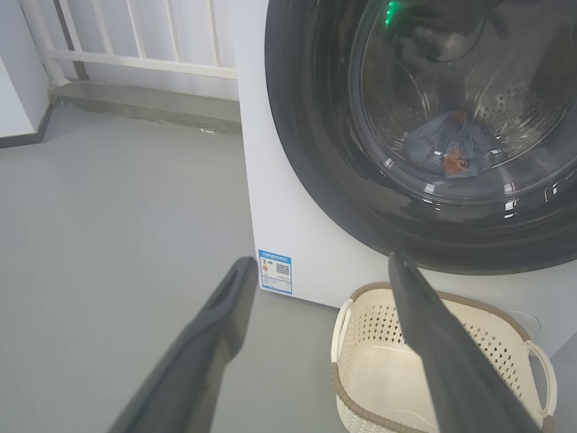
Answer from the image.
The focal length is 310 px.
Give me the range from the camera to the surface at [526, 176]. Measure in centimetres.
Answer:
36.2 centimeters
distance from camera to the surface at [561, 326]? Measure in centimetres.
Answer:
44.2 centimeters
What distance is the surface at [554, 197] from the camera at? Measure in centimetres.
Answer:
31.9 centimeters
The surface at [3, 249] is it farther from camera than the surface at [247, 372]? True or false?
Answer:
true
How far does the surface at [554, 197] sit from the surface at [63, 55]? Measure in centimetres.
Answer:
211.0 centimeters
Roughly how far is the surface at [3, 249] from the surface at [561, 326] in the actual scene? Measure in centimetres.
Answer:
126.2 centimeters
